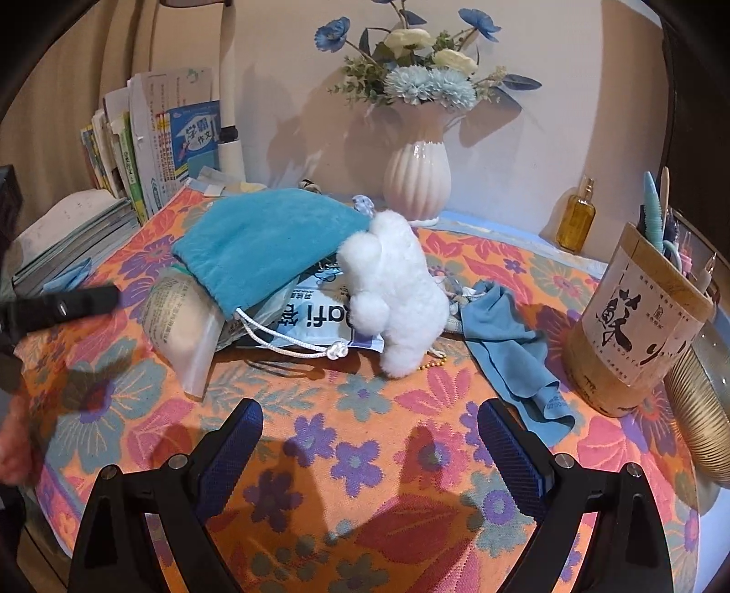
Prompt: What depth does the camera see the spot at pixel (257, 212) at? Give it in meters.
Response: ~0.167 meters

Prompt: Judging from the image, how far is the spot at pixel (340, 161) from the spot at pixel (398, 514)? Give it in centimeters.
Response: ~49.7 centimeters

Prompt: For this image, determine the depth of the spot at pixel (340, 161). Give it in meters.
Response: ~0.432 meters

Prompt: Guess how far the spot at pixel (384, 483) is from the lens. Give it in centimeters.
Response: ~12.5 centimeters

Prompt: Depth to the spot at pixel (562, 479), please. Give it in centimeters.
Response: ~5.6 centimeters

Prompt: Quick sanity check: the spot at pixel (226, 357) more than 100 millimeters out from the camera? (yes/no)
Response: Yes

